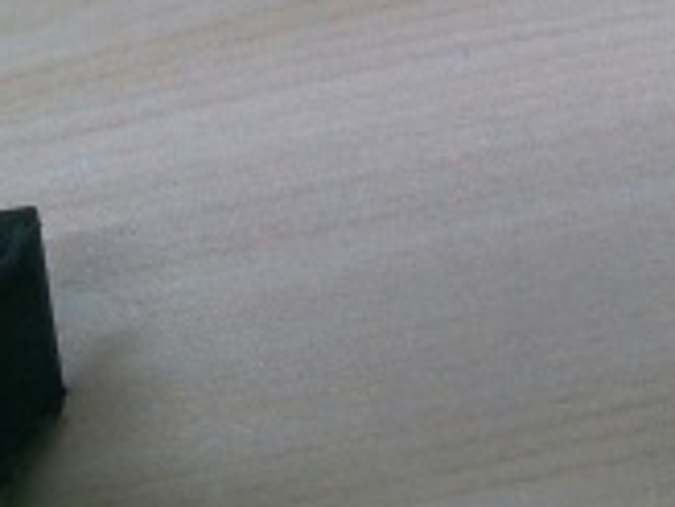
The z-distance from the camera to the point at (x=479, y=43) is 12 cm.
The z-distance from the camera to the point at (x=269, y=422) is 10 cm.
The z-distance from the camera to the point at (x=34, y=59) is 12 cm.
